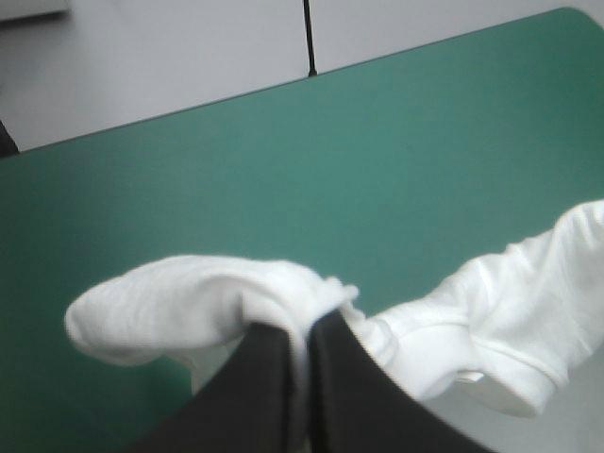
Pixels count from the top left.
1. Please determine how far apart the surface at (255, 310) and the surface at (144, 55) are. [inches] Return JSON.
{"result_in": 70.7}
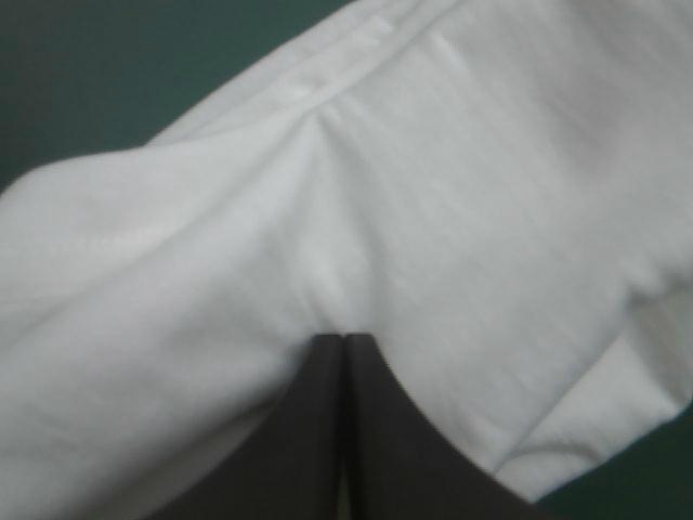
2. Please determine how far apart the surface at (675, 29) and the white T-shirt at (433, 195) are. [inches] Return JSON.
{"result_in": 3.5}
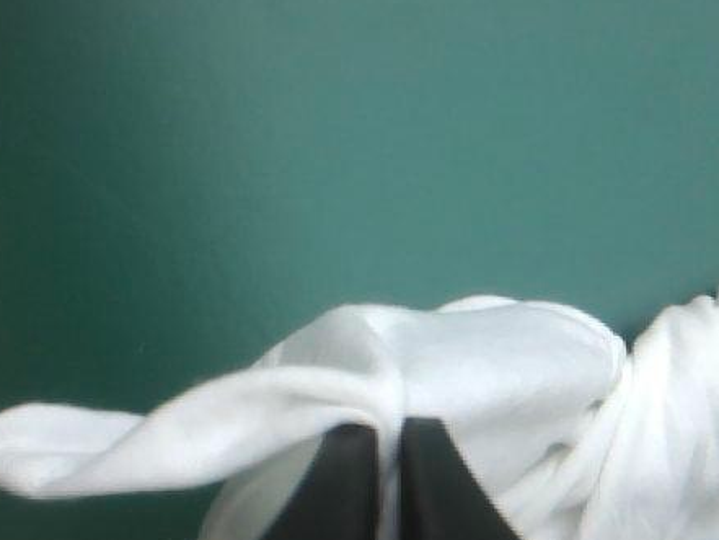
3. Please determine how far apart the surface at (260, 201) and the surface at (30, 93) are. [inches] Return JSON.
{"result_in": 4.0}
